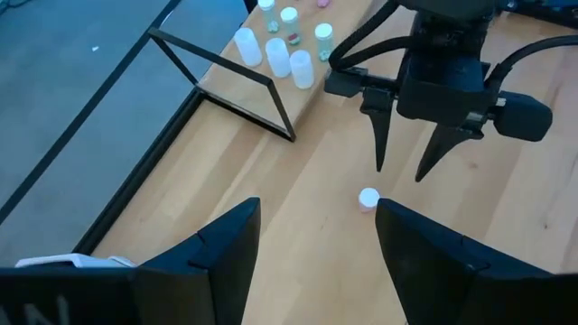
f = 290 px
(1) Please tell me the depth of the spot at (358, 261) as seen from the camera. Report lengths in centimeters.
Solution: 43.1
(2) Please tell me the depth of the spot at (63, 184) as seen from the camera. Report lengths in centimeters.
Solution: 155.9
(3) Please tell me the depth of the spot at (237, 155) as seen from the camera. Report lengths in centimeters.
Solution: 51.6
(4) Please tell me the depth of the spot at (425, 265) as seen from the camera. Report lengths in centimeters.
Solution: 7.3
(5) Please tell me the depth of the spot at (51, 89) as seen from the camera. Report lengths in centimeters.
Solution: 180.8
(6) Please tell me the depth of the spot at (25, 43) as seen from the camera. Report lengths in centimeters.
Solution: 197.8
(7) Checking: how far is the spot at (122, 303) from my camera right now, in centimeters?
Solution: 3.6
